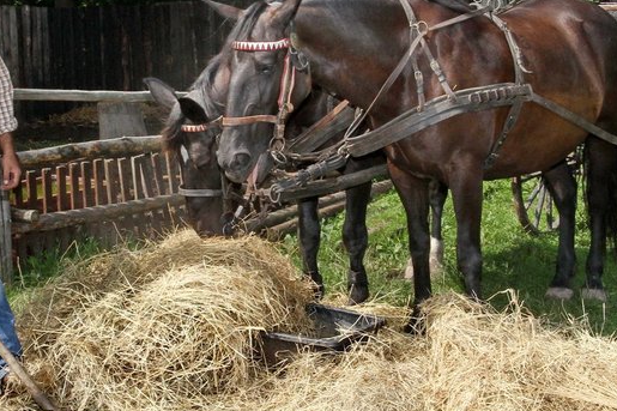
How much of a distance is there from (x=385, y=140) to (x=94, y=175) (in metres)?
3.01

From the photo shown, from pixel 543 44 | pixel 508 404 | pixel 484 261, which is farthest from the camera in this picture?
pixel 484 261

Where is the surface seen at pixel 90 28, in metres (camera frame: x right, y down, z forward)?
(-3.60, -2.93, 16.94)

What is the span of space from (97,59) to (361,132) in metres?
12.1

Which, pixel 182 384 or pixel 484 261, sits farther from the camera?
pixel 484 261

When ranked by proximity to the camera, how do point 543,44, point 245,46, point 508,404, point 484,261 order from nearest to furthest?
point 508,404
point 245,46
point 543,44
point 484,261

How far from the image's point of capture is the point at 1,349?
14.9 feet

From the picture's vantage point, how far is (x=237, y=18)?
550 centimetres

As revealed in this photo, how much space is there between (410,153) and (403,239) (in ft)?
9.17

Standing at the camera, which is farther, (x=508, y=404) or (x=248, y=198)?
(x=248, y=198)

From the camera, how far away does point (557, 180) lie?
6906 millimetres

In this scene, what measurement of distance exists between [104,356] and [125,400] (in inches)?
9.7

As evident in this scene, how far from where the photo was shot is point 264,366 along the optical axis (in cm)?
481

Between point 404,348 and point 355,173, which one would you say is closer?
point 404,348

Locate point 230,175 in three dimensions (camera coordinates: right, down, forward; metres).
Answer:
(-0.38, -0.15, 4.94)

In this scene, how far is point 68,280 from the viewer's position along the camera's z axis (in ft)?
17.0

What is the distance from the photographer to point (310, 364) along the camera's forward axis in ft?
15.4

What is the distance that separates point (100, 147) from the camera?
7565 mm

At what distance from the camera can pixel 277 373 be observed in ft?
15.6

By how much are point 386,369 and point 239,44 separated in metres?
1.71

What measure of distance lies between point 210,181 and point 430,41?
164 centimetres

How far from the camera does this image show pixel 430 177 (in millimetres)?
5540

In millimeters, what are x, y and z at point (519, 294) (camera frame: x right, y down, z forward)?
(1395, 586, 6647)
